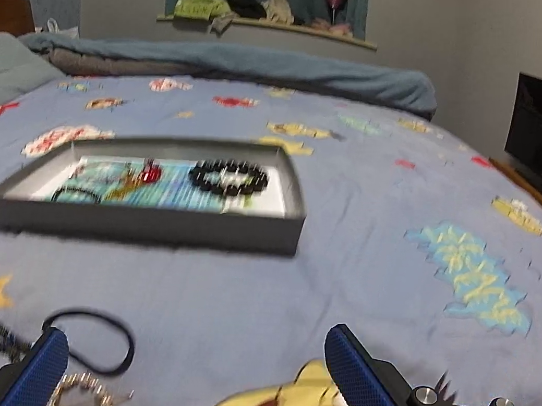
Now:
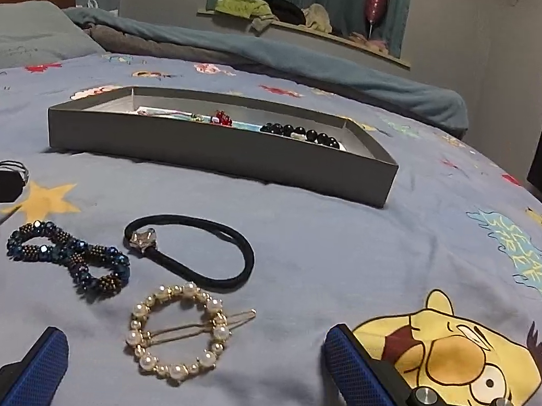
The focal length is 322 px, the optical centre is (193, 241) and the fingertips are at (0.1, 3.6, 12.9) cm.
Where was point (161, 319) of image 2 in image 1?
[68, 398]
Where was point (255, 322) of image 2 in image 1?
[133, 401]
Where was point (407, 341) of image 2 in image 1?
out of view
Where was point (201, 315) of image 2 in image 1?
[93, 397]
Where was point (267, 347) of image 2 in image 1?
out of view
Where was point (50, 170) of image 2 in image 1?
out of view
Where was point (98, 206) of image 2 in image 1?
[29, 299]
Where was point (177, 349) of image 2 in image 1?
out of view
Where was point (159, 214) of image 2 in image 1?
[70, 309]
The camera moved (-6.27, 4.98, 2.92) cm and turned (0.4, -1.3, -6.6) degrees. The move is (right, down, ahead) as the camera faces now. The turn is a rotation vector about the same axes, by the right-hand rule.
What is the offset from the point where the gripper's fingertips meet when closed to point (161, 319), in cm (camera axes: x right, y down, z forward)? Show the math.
Same point in image 1: (68, 398)
Lens distortion: too large to triangulate
Depth by eye ≈ 12.7 cm
Right of the camera = (x − centre x) × depth / focal length = (161 − 193) × 12.7 / 322 = -1.3 cm
Down from the camera = (y − centre y) × depth / focal length = (319 − 241) × 12.7 / 322 = 3.1 cm
Offset = (right, down, depth) − fingertips = (-1.3, 3.1, 12.7) − (0.1, 3.6, 12.9) = (-1.4, -0.5, -0.2) cm
Would the fingertips close on that exact spot? yes
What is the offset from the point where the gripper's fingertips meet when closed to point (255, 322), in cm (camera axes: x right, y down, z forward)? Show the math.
Same point in image 1: (133, 401)
Lens distortion: too large to triangulate
Depth by eye ≈ 12.4 cm
Right of the camera = (x − centre x) × depth / focal length = (255 − 193) × 12.4 / 322 = 2.4 cm
Down from the camera = (y − centre y) × depth / focal length = (322 − 241) × 12.4 / 322 = 3.1 cm
Offset = (right, down, depth) − fingertips = (2.4, 3.1, 12.4) − (0.1, 3.6, 12.9) = (2.3, -0.5, -0.5) cm
Would the fingertips close on that exact spot? maybe
